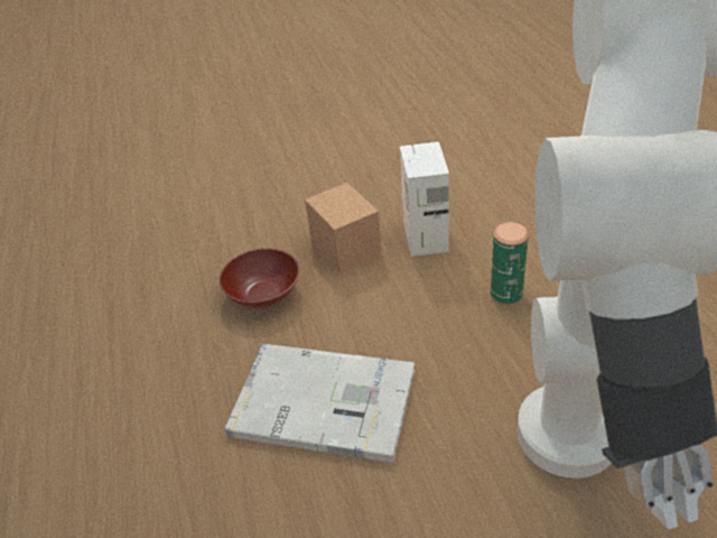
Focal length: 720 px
> how far away is the can at x=509, y=262 from the camera in this shot
Measure in cm. Round it. Just the number.
111
> Find the depth of the book at x=324, y=401. Measure in cm. Round it. Just the number.
103
> Estimate the distance between the camera and the box at x=344, y=226. Measure in cm. Round it. Just the number.
121
> Need depth of the bowl at x=260, y=277 from the camera. Measure in cm. Round it. Just the number.
126
> What's the camera's distance to the point at x=664, y=452, in cm? Round it. Just the number.
53
